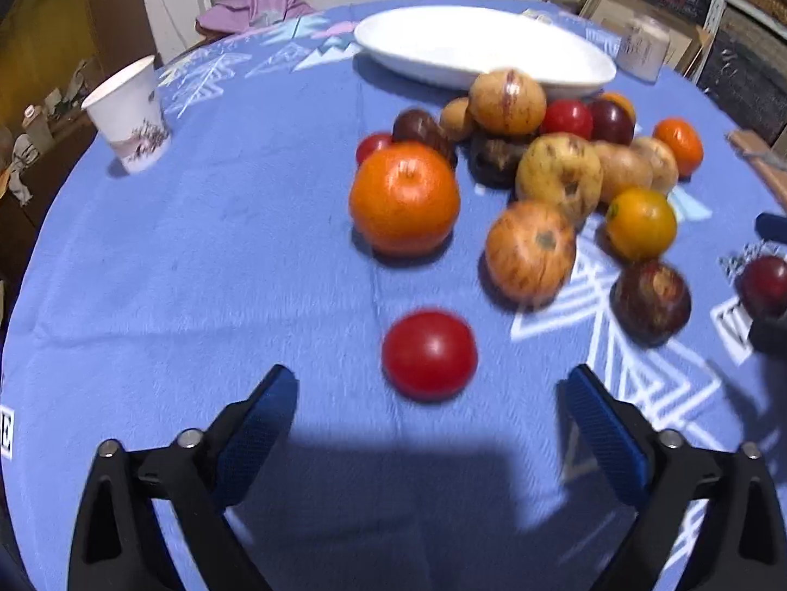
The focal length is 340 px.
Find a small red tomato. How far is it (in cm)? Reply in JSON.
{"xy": [430, 350], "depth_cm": 9.9}
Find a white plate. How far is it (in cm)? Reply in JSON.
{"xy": [442, 45], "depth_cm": 29.7}
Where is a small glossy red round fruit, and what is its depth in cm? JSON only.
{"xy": [381, 139], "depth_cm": 16.0}
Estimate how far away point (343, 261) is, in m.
0.147
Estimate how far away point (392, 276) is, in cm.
14.3
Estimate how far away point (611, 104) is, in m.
0.174
